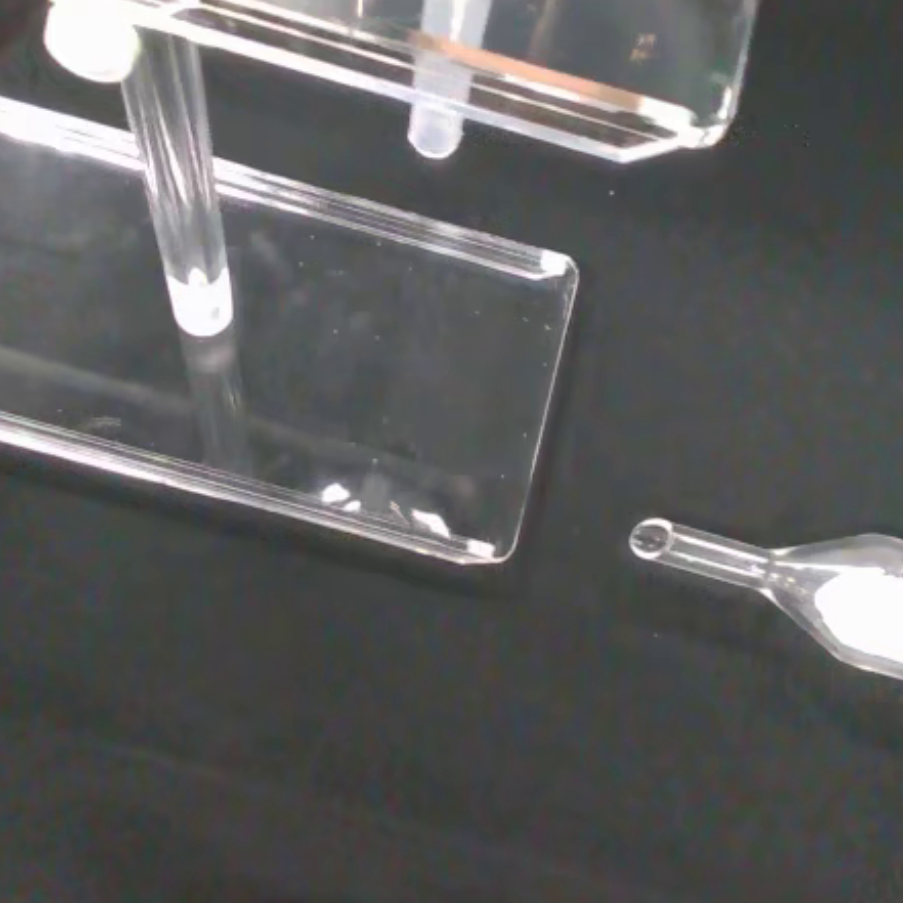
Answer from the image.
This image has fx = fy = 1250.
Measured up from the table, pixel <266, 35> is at 7 in.
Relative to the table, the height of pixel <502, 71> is 7 in.
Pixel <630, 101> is 7 in above the table.
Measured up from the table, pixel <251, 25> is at 7 in.
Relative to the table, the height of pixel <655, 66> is 7 in.
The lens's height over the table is 13 in.
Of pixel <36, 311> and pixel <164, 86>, pixel <164, 86> is higher.
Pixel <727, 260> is 0 in above the table.
